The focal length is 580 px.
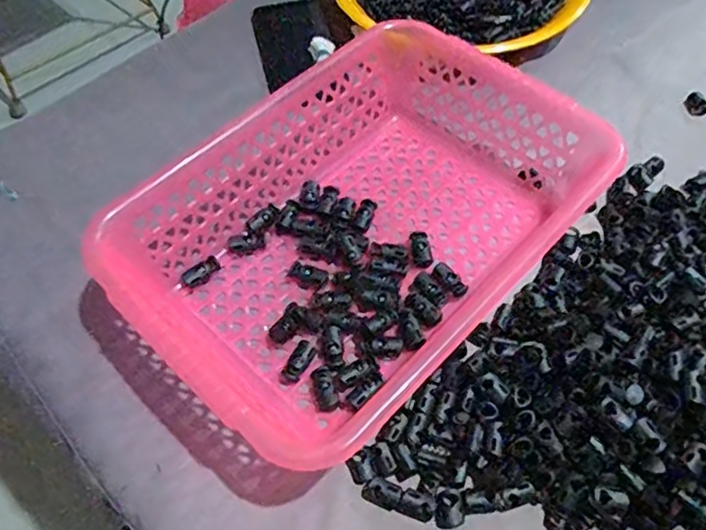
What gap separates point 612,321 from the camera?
0.37 meters

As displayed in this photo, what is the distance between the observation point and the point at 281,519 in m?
0.33

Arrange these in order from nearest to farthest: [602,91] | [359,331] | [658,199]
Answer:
[359,331]
[658,199]
[602,91]

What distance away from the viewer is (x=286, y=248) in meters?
0.43

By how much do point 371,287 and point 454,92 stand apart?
6.88 inches

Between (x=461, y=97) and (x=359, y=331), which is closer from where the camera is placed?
(x=359, y=331)

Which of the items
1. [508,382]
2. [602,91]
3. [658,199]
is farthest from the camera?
[602,91]

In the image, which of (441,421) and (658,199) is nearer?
(441,421)

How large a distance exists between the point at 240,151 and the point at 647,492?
327mm

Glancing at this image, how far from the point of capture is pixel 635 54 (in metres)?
0.54

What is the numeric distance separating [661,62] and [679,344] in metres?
0.31

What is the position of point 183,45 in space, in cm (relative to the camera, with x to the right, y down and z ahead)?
(-15.9, -20.5, 55.5)

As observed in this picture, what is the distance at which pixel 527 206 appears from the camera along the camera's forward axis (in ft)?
1.46

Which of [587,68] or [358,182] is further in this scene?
[587,68]

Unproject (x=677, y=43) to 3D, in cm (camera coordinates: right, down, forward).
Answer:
(30.5, -20.8, 54.9)

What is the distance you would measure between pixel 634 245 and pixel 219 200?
294mm

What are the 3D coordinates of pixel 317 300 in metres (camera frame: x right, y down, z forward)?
(-0.024, 0.024, 0.403)

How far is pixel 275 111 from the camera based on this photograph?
416mm

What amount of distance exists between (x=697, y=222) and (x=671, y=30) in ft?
0.81

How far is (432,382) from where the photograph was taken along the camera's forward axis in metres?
0.36

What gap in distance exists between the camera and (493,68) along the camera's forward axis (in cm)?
43.0

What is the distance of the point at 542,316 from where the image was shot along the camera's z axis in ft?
1.23

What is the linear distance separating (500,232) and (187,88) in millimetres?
322
